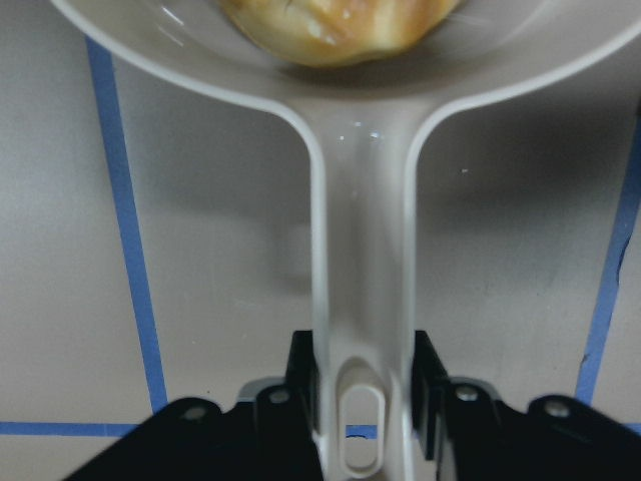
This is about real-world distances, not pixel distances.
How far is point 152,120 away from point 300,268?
0.314 feet

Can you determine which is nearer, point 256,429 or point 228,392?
point 256,429

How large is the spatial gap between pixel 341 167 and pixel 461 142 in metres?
0.087

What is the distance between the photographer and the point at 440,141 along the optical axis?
20.9 cm

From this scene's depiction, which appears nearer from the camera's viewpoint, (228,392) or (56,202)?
(56,202)

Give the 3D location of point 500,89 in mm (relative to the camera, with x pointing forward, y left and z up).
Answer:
(133, -49, 43)

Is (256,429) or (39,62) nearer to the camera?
(256,429)

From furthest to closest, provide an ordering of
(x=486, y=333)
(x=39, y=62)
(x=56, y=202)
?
(x=486, y=333) → (x=56, y=202) → (x=39, y=62)

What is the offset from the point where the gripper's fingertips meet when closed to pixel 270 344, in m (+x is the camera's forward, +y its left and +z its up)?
(0.088, 0.042, -0.017)

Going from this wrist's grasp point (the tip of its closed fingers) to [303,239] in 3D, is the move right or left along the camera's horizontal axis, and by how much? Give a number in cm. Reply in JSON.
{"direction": "left", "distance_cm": 2.3}

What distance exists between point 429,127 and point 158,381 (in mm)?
205

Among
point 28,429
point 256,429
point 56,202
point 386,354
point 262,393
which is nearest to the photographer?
point 256,429

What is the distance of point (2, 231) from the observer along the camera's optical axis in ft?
0.744

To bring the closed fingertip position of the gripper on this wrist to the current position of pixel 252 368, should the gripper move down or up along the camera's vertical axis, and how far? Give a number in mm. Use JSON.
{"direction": "down", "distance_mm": 31}

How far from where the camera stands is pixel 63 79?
7.92 inches

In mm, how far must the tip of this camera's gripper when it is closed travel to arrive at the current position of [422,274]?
84

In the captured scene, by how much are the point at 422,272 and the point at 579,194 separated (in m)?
0.080

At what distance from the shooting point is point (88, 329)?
24.6 cm

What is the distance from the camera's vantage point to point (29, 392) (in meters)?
0.261

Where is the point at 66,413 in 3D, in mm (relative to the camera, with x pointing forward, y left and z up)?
(266, 149, -99)

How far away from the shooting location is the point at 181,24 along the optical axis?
0.174m

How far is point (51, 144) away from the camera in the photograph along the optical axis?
0.694 ft

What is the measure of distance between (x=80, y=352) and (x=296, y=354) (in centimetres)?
17.2

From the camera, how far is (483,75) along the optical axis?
16.3 cm

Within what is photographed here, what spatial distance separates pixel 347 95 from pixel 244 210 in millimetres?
81

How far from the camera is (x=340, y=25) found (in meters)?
0.153

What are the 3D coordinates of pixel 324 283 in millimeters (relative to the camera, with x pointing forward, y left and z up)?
(139, 1, -13)
